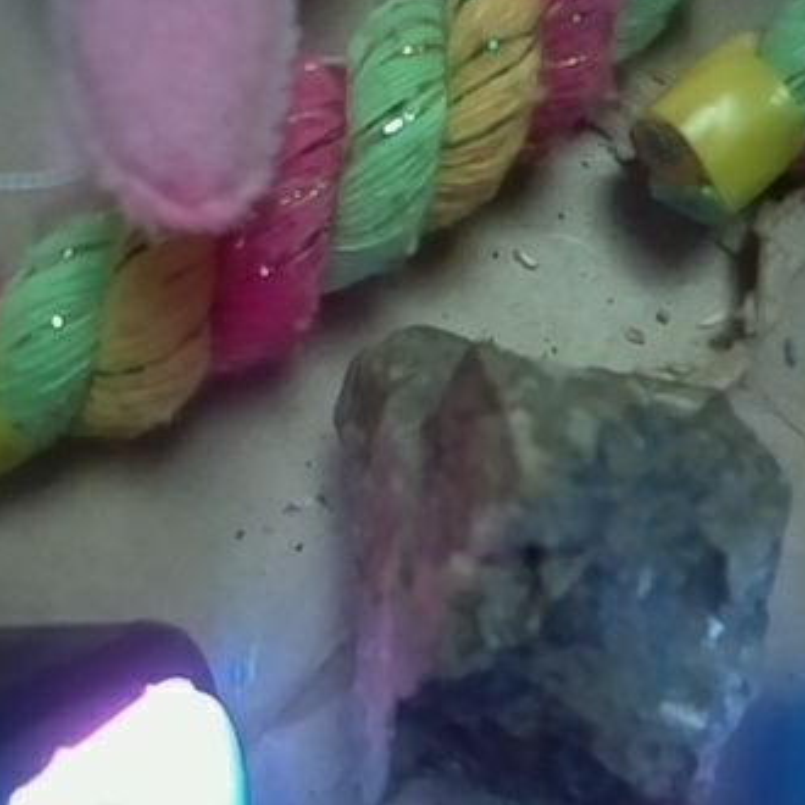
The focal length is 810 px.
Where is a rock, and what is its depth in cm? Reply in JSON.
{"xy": [554, 589], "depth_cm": 4.7}
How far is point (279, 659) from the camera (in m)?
0.07
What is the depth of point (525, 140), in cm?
6.9
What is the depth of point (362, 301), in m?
0.07
